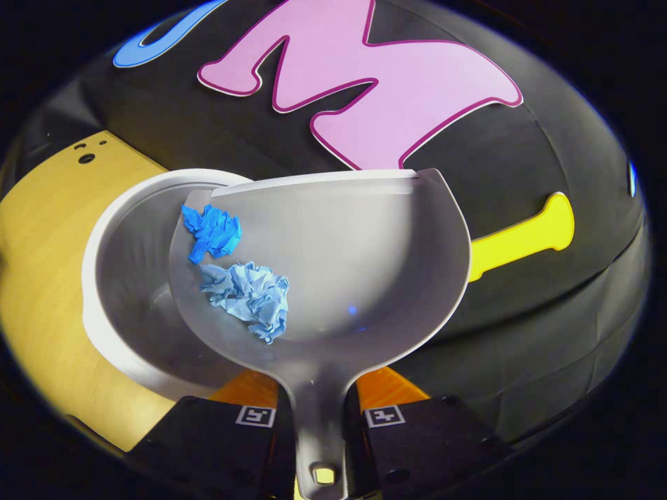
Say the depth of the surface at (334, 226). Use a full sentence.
The surface at (334, 226) appears at a camera distance of 152 mm.
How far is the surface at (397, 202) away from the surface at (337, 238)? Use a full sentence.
The segment joining the surface at (397, 202) and the surface at (337, 238) has a length of 56 mm.
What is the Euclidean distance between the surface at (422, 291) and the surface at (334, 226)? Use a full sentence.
The distance separating the surface at (422, 291) and the surface at (334, 226) is roughly 79 mm.
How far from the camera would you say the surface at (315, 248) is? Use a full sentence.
The camera is separated from the surface at (315, 248) by 148 mm.
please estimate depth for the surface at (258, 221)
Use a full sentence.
From where the picture was taken, the surface at (258, 221) is about 154 mm away.
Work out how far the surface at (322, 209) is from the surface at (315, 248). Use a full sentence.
Measured in 3D, the distance from the surface at (322, 209) to the surface at (315, 248) is 32 mm.
